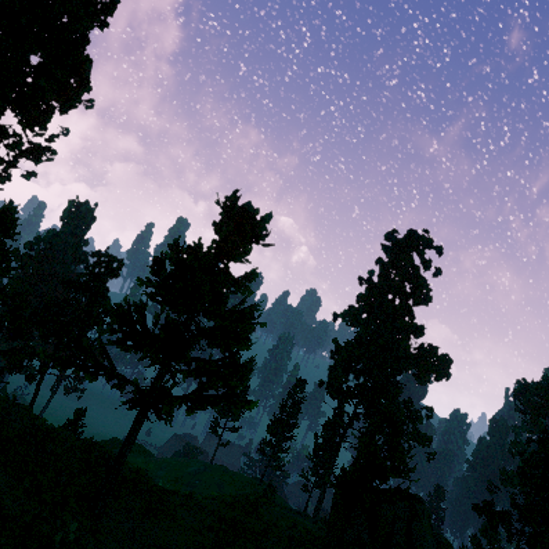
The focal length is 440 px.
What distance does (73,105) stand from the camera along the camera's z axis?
25.0 m

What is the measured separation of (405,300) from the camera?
5745 centimetres

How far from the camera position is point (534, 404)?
7036 centimetres

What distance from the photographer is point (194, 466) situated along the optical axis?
69266mm

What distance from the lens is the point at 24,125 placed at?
78.8 feet

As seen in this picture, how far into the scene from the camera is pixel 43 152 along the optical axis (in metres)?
25.4

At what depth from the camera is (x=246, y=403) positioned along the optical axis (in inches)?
559

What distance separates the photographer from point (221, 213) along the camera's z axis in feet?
56.4
